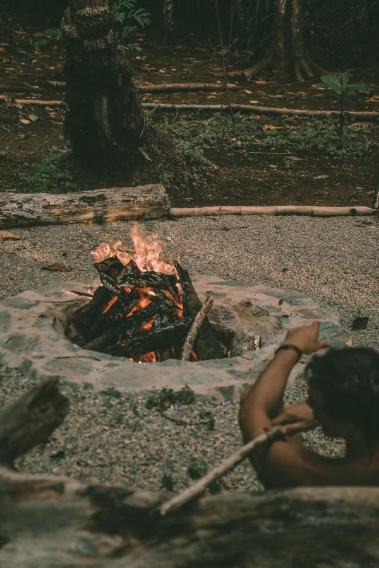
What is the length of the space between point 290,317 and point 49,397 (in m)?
2.77

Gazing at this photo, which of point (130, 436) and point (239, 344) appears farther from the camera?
point (239, 344)

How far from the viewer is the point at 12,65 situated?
43.0 feet

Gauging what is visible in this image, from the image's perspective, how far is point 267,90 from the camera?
41.1 feet

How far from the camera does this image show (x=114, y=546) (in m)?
1.47

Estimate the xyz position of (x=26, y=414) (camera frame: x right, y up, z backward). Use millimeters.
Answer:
(-457, -367, -1791)

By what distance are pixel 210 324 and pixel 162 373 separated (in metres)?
0.78

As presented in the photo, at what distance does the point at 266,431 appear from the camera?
183 cm

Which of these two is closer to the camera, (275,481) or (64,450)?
(275,481)

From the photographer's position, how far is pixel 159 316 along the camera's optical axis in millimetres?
4141

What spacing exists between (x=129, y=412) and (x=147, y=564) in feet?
6.24

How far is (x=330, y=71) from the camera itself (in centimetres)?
1379

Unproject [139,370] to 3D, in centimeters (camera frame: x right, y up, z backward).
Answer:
(-28, -49, -361)

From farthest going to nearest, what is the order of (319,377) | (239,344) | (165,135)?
(165,135) > (239,344) > (319,377)

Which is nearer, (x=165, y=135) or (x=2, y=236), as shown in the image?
(x=2, y=236)

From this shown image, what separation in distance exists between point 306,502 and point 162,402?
6.10 ft

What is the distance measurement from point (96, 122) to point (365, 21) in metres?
9.37

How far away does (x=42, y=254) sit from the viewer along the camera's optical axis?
5883 millimetres

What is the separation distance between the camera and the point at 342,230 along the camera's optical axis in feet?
22.3

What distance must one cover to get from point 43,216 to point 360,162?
4.83 metres

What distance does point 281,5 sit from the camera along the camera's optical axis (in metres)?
12.4

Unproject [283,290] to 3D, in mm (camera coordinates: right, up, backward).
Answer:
(723, -51, -4926)

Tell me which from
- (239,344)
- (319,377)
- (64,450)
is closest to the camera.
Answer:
(319,377)
